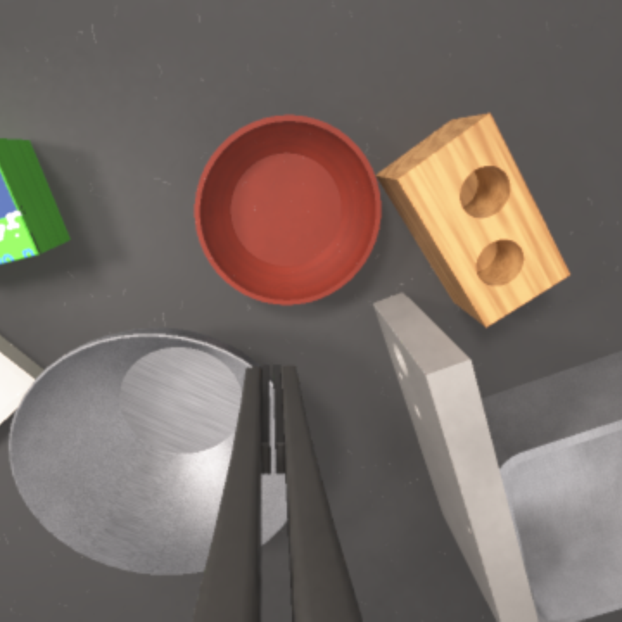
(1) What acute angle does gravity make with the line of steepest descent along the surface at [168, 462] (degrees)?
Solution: 42
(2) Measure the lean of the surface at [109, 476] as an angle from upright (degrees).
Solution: 35
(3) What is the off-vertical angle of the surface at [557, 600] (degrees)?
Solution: 0
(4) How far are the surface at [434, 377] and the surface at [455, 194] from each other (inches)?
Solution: 4
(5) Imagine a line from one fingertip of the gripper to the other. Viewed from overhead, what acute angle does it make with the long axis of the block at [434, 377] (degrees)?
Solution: 70
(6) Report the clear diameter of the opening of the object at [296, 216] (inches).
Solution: 4
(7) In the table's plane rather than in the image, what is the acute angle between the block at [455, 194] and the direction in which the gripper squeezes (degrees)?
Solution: 55
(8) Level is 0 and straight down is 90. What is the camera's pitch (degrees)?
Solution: 69
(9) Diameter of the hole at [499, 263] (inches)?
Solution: 1
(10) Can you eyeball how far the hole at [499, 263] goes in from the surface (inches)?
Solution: 1
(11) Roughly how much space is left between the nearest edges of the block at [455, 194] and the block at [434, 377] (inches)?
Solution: 1
